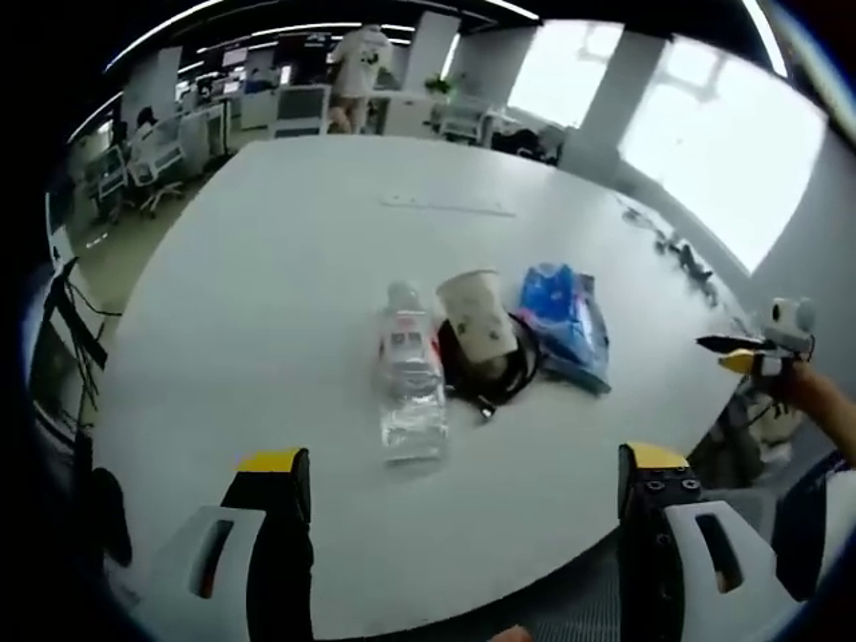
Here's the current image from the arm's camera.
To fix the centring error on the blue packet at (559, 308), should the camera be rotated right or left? Right.
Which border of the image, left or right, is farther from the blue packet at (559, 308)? Left.
